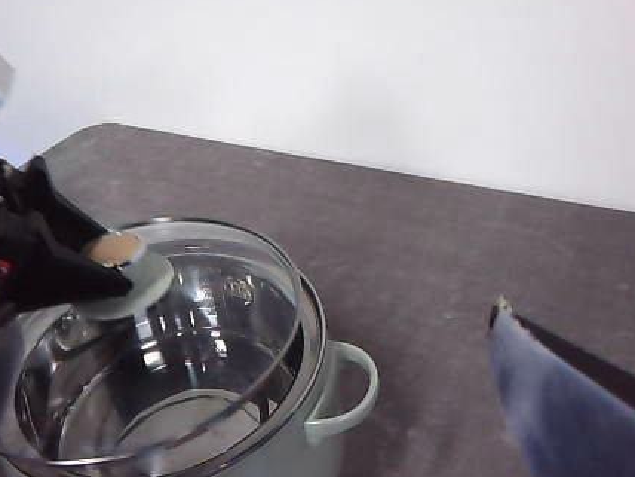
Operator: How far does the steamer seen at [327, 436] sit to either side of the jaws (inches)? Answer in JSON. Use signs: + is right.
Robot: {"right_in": 1.8}
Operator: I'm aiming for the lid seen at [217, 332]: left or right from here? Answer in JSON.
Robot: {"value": "left"}
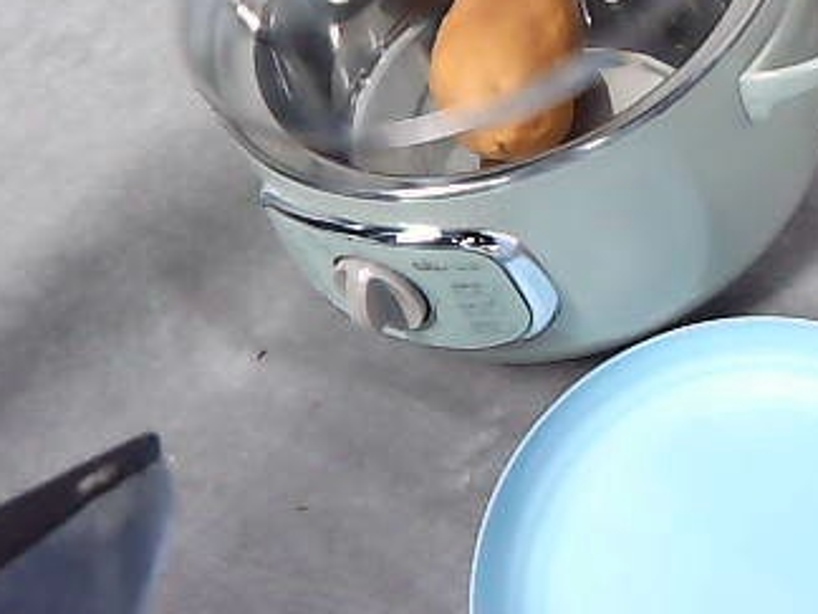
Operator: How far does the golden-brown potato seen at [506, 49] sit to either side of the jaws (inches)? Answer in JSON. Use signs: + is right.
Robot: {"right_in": -1.0}
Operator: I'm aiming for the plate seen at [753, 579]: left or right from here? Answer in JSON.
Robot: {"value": "right"}
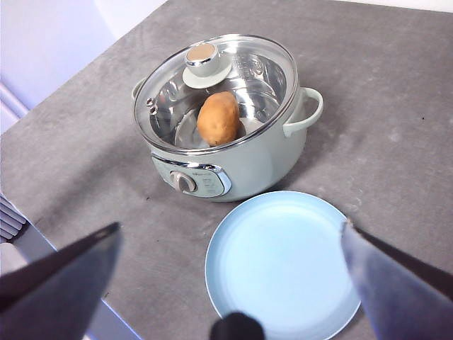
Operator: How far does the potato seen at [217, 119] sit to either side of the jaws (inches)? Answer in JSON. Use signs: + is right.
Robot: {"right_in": -0.8}
